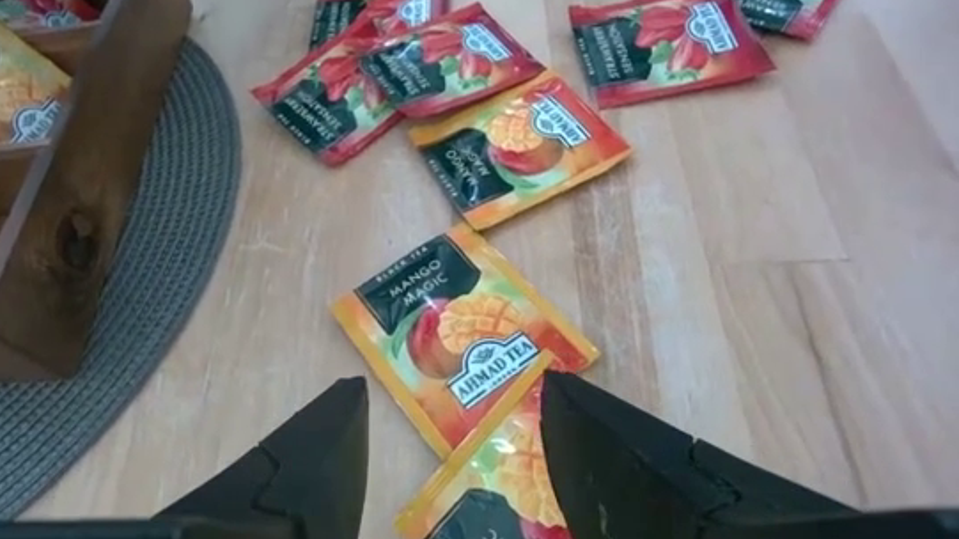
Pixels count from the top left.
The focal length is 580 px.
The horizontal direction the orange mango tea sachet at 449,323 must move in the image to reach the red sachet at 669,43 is right.
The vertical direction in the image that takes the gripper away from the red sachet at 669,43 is down.
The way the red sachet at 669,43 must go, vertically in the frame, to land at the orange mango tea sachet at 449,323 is down.
